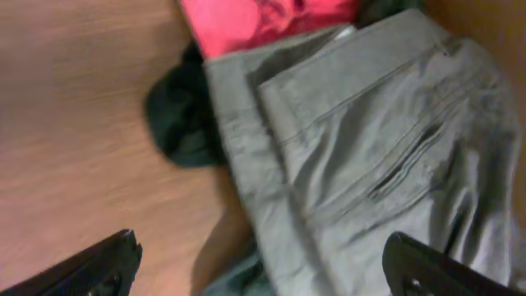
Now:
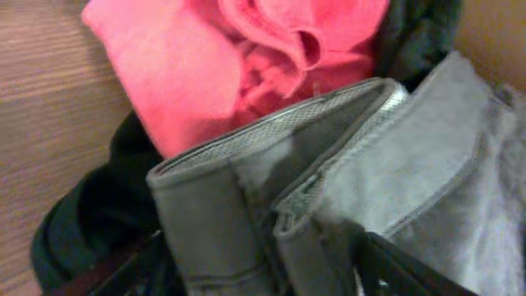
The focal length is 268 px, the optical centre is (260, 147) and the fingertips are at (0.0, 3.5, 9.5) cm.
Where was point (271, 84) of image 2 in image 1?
[274, 24]
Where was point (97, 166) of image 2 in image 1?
[171, 69]
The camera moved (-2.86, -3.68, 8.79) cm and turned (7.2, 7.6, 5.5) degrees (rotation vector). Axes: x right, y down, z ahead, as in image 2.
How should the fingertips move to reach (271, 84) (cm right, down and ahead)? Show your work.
Match in image 1: (274, 24)
Lens distortion: small
With the camera's turn undone = (274, 24) rotated by (-7.2, -7.6, -5.5) degrees = (229, 63)
Shift in x = 229 - 271 = -42 px
Pixels from centre = 229 - 260 = -31 px
Depth = (focal length × move right - pixels from centre × move ahead) / shift = (268 × (-2.86) - (-31) × 8.79) / (-42) = (-766.48 - (-272.49)) / (-42) = -493.99 / (-42) = 11.8 cm
Right of the camera = (x - centre x) × depth / focal length = (271 - 260) × 11.8 / 268 = 0.5 cm
Down from the camera = (y - centre y) × depth / focal length = (84 - 147) × 11.8 / 268 = -2.8 cm
From the fingertips = (right, down, depth) - fingertips = (0.5, -2.8, 11.8) - (0.0, 3.5, 9.5) = (0.5, -6.3, 2.3) cm
Between the fingers? no
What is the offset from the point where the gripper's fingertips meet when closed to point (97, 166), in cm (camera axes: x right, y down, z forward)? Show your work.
Match in image 1: (171, 69)
Lens distortion: small
With the camera's turn undone = (171, 69) rotated by (-7.2, -7.6, -5.5) degrees = (127, 112)
Shift in y = 112 - 166 = -54 px
Pixels from centre = 112 - 147 = -35 px
Depth = (focal length × move down - pixels from centre × move ahead) / shift = (268 × (-3.68) - (-35) × 8.79) / (-54) = (-986.24 - (-307.65)) / (-54) = -678.59 / (-54) = 12.6 cm
Right of the camera = (x - centre x) × depth / focal length = (97 - 260) × 12.6 / 268 = -7.7 cm
Down from the camera = (y - centre y) × depth / focal length = (166 - 147) × 12.6 / 268 = 0.9 cm
From the fingertips = (right, down, depth) - fingertips = (-7.7, 0.9, 12.6) - (0.0, 3.5, 9.5) = (-7.7, -2.6, 3.1) cm
Between the fingers? no
